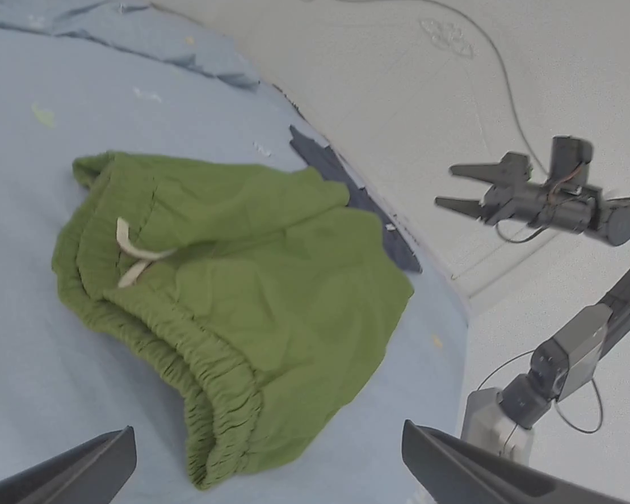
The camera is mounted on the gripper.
The range from the camera to point <299, 98> is 112.9 centimetres.
From the viewpoint of this photo, point <206, 215> is 19.0 centimetres away.
Point <72, 227> has a depth from the camera of 13.6 centimetres.
In this image, the depth of point <87, 457> is roughly 4.8 centimetres.
The estimated distance from point <26, 441> to point <299, 98> is 126.8 centimetres.
Along the camera's viewing axis, point <499, 277> is 84.7 centimetres out.
Point <26, 441> sits 7.9 centimetres from the camera.
